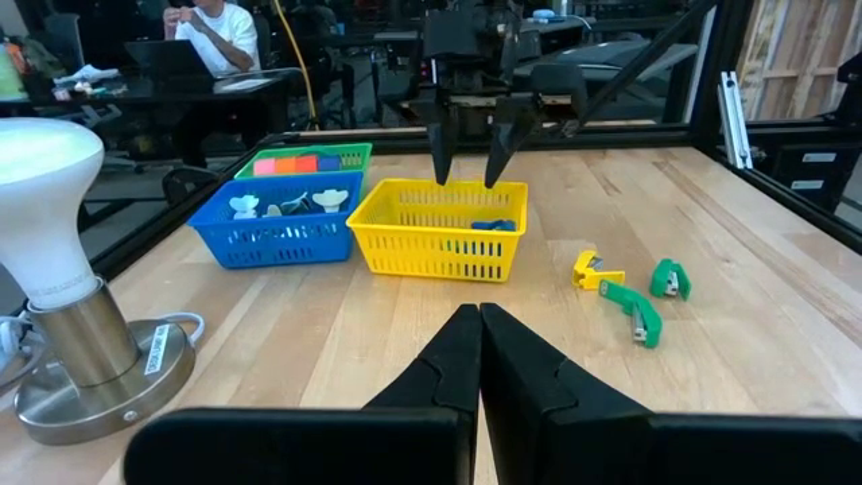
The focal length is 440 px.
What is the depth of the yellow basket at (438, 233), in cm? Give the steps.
Real size ~ 14.7 cm
Opposite edges: (349, 226), (524, 232)
Apparent size = sqrt((524 - 349)**2 + (232 - 226)**2) = 175 px
Depth = focal length * real size / apparent size = 440 * 14.7 / 175 = 37.0 cm
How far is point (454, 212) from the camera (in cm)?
47.1
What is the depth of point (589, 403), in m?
0.059
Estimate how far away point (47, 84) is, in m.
2.427
